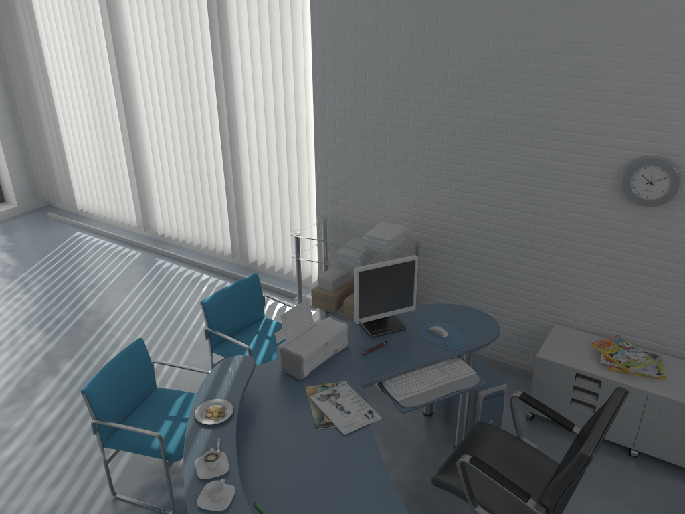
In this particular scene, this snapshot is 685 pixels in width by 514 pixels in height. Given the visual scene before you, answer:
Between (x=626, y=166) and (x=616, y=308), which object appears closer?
(x=626, y=166)

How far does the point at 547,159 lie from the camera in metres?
3.54

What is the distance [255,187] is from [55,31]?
266 centimetres

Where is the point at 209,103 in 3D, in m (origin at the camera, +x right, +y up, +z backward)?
(-1.10, 1.27, -4.92)

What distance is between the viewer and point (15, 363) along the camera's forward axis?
4325 mm

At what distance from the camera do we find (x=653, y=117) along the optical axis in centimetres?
315

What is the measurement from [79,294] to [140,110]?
5.74 ft

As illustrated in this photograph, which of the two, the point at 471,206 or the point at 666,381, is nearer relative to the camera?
the point at 666,381

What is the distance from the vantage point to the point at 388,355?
10.1ft

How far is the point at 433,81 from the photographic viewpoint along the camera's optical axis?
374cm

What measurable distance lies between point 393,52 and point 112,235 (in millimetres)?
3885

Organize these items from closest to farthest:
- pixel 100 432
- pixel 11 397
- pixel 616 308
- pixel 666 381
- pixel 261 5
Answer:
pixel 100 432 < pixel 666 381 < pixel 616 308 < pixel 11 397 < pixel 261 5

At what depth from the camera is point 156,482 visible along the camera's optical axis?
3.31 metres

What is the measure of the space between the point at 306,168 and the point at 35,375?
2492 mm

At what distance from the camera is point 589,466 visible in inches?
133

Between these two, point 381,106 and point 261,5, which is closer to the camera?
point 381,106

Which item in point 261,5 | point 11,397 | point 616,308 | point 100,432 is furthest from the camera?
point 261,5

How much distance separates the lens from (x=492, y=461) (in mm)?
2833

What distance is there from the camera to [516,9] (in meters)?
3.32

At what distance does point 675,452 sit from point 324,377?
2.04 metres

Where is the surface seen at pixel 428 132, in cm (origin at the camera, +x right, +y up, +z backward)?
(56, 81, -390)

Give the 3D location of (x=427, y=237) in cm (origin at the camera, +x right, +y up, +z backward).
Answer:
(60, 14, -420)

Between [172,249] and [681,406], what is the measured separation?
4.65m
